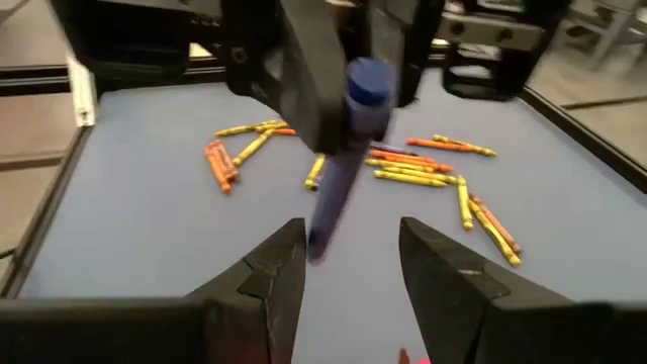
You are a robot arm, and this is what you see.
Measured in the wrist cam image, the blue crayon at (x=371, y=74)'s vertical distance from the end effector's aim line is 5.3 centimeters up.
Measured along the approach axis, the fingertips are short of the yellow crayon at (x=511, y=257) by 19.6 centimeters.
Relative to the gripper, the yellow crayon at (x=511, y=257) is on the right.
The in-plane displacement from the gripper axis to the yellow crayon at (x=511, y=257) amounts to 18.9 centimeters right and 14.0 centimeters down.
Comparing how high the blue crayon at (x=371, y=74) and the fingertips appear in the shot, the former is higher.
